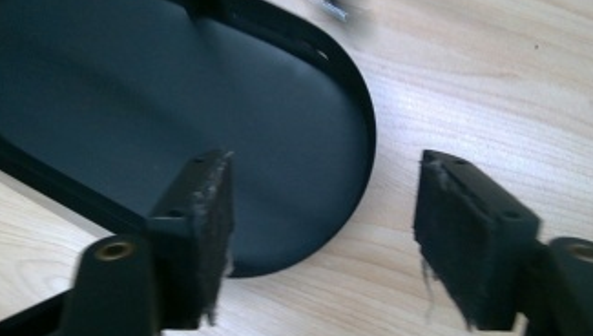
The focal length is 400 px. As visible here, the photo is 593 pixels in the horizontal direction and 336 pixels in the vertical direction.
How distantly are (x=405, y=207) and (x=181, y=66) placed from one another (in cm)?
16.5

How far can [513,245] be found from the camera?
7.1cm

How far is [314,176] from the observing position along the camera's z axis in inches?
9.35

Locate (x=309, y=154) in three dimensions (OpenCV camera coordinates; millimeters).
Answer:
(8, -8, 240)

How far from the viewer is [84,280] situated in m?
0.062

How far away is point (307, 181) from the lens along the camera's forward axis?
0.237 meters

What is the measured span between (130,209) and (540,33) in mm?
275

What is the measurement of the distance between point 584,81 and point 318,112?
0.530ft

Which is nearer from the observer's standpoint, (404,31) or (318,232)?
(318,232)

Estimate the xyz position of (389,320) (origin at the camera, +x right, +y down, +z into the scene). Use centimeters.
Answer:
(5.2, 8.5, 22.2)

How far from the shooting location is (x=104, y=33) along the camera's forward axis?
263 millimetres

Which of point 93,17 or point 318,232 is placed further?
point 93,17

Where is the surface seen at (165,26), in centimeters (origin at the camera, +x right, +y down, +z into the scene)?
(-8.7, -9.4, 26.0)

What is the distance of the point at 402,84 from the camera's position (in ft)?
0.804

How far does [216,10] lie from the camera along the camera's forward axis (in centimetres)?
25.4

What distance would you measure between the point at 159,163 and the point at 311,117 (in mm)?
98

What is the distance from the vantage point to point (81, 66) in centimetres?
26.0

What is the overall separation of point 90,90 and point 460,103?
23.5 cm

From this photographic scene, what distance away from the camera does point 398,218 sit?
0.231 meters

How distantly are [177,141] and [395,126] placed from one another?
0.134 m
